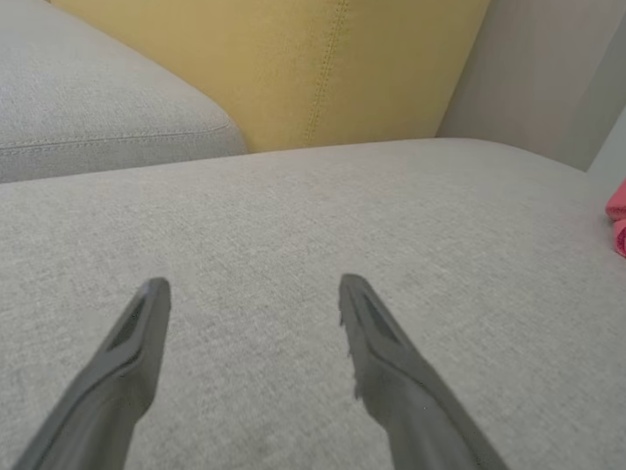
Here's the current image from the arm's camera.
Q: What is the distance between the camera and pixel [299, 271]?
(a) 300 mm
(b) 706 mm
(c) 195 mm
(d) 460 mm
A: (c)
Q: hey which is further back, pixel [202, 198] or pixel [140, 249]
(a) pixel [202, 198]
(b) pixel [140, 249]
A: (a)
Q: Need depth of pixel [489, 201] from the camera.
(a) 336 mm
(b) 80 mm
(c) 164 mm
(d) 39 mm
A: (a)
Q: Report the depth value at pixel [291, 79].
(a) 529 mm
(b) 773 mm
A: (a)
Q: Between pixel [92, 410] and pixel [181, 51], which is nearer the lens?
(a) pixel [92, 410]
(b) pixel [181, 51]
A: (a)
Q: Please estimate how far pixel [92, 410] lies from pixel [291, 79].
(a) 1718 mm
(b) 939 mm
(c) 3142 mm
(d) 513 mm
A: (d)
